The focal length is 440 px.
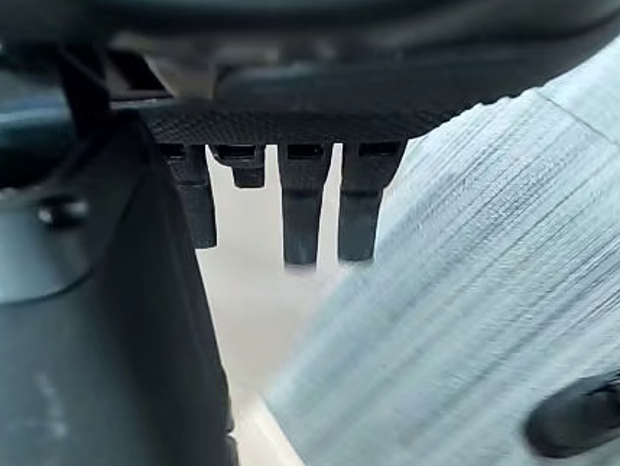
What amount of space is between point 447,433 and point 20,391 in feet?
1.973

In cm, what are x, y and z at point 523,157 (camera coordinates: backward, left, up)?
(-58.8, -27.3, 9.5)

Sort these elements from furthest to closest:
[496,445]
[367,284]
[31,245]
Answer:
[367,284]
[496,445]
[31,245]

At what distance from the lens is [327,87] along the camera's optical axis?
0.206 feet

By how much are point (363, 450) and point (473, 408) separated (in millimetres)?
166

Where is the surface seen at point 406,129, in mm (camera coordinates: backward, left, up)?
(-88, -19, 20)

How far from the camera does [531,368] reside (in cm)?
53.0

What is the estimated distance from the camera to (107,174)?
52mm

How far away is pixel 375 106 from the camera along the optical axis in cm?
6.9

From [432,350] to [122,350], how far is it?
1.921 ft

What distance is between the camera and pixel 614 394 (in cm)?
46.4

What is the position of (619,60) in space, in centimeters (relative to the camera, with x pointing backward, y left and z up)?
(-56.3, -36.9, 20.5)

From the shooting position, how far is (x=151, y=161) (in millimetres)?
60

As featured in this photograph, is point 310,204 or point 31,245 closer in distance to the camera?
point 31,245

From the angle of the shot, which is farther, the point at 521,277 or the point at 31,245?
the point at 521,277

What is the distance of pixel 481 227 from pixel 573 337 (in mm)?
170

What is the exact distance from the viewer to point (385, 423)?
1.954 feet

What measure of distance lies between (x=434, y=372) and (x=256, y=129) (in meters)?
0.567

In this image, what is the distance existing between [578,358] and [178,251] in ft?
1.886

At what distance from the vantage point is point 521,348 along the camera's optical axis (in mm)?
540

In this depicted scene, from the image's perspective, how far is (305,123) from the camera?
0.082m

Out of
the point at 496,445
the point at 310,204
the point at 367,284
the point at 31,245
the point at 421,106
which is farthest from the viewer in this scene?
the point at 367,284

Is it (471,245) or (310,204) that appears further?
(471,245)
